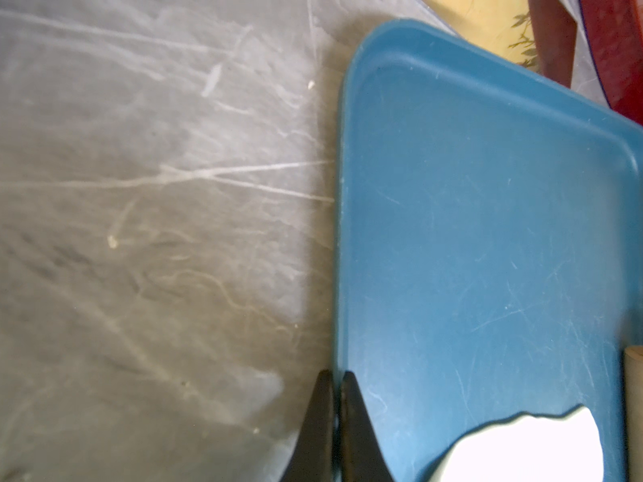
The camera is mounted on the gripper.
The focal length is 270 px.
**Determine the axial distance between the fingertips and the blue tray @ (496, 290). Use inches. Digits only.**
1.7

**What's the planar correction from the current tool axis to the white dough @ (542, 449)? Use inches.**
right: 4.3; down: 2.7

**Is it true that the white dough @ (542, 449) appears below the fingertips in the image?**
yes

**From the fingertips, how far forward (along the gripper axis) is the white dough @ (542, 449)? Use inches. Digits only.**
0.6

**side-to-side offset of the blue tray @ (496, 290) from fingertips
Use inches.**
right: 3.2

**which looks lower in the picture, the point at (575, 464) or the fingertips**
the point at (575, 464)

